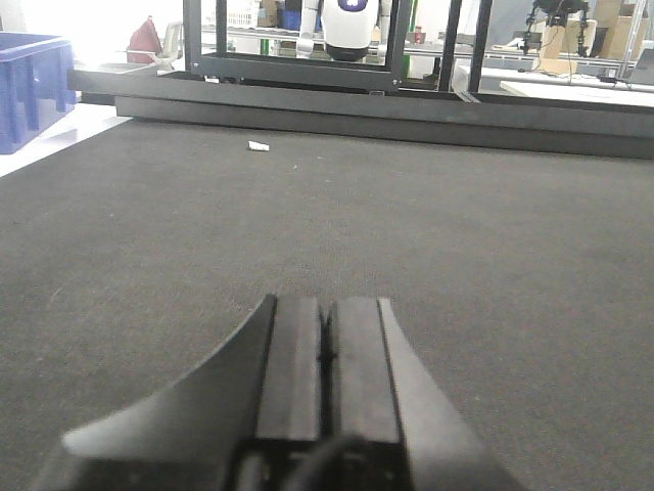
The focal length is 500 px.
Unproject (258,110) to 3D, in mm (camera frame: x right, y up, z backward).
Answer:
(-105, 206, -934)

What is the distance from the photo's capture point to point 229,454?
0.062m

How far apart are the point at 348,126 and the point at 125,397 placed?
0.724 meters

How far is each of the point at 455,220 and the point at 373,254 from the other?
15.3 cm

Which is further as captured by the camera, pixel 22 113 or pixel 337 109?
pixel 337 109

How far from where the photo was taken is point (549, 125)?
93.0 centimetres

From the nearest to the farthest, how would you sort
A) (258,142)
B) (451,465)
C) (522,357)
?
(451,465), (522,357), (258,142)

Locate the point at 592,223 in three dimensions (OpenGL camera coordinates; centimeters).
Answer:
(33.6, -0.1, -62.0)

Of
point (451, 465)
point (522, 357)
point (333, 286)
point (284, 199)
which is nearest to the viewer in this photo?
point (451, 465)

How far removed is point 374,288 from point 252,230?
15.7cm

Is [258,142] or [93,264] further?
[258,142]

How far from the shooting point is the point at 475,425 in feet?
0.976

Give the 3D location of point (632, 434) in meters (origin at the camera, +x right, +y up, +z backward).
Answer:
(0.184, -0.123, -0.297)

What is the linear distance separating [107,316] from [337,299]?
0.174 m

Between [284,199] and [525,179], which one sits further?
[525,179]

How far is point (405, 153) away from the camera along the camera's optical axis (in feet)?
2.860

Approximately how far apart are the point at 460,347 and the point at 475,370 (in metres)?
0.025

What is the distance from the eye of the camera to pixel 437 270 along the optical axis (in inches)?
18.72

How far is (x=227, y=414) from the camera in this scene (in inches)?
2.85

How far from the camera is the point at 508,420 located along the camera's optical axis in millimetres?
301

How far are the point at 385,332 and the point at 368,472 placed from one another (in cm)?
3.5

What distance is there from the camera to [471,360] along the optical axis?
351mm

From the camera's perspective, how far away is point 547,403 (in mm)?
317
